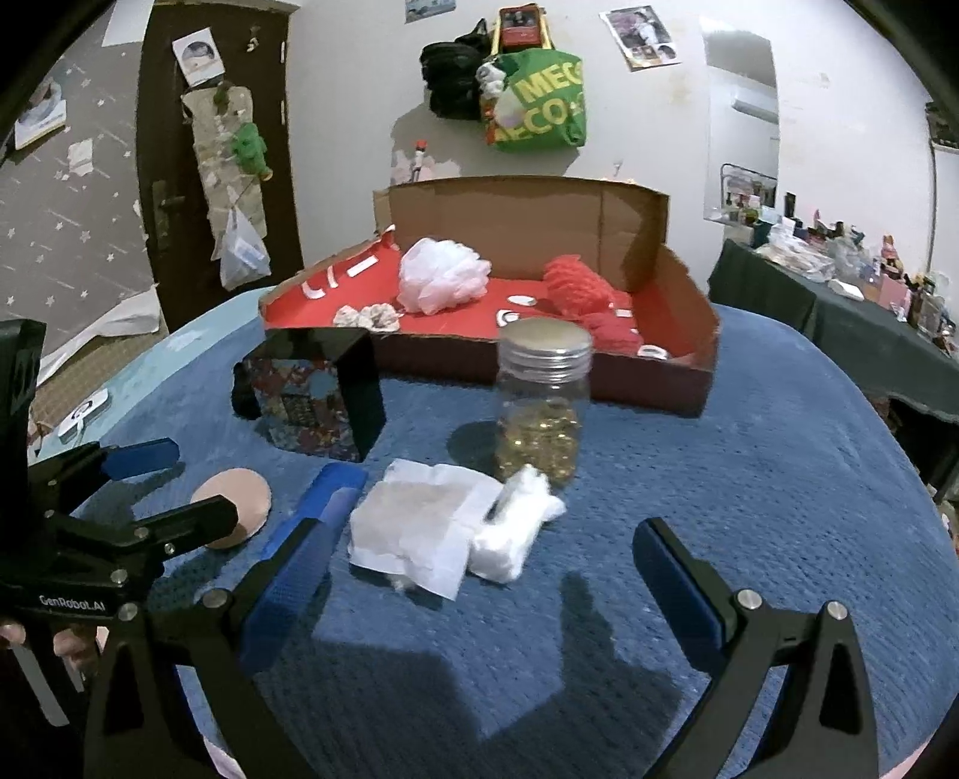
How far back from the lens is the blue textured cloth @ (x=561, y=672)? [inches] 4.2 in.
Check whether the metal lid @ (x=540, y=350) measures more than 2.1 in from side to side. No.
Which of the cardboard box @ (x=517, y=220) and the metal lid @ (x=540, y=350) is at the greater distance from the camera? The cardboard box.
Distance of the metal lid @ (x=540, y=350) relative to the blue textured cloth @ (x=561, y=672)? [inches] 4.8 in.
